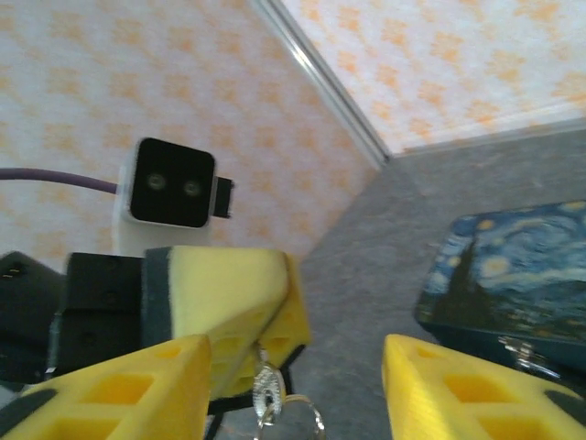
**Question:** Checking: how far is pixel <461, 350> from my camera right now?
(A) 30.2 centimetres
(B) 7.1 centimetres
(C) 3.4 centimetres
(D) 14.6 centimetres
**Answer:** (A) 30.2 centimetres

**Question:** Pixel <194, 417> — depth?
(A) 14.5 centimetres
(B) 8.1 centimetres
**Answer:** (B) 8.1 centimetres

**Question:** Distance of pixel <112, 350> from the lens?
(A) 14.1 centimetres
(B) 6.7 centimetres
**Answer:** (A) 14.1 centimetres

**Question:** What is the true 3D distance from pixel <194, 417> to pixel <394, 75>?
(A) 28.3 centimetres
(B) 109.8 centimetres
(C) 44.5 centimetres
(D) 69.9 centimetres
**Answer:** (D) 69.9 centimetres

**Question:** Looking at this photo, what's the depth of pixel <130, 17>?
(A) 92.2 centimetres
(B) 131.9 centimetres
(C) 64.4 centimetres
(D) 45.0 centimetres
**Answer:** (C) 64.4 centimetres

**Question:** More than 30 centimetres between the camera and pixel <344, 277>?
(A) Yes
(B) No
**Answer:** (A) Yes

